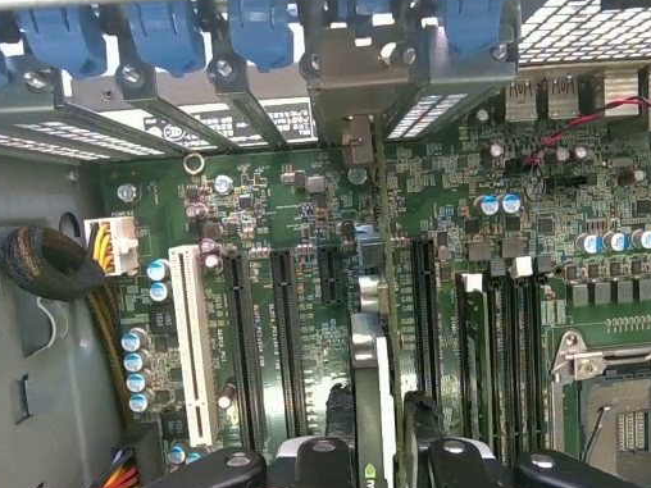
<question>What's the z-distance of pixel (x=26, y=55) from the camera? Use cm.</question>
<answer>Pixel (x=26, y=55) is at a depth of 11.2 centimeters.</answer>
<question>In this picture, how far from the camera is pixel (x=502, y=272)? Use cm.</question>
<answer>Pixel (x=502, y=272) lies at roughly 20.8 centimeters from the camera.</answer>
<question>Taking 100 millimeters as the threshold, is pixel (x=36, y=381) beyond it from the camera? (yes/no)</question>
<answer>yes</answer>
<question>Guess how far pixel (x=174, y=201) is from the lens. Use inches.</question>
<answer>The camera sees pixel (x=174, y=201) at a depth of 8.9 inches.</answer>
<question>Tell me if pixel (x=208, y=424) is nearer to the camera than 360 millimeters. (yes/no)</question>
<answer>yes</answer>
